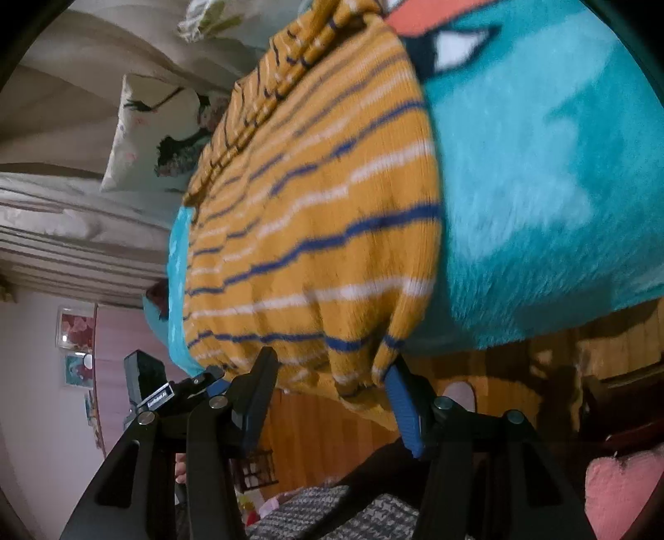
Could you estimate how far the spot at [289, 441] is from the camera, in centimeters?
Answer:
136.6 cm
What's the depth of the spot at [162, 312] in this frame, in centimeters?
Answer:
127.6 cm
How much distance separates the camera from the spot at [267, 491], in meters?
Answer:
1.503 m
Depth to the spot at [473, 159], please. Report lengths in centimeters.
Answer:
6.5 cm
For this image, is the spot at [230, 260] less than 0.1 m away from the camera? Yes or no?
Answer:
no
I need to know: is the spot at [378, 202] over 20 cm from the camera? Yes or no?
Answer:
no
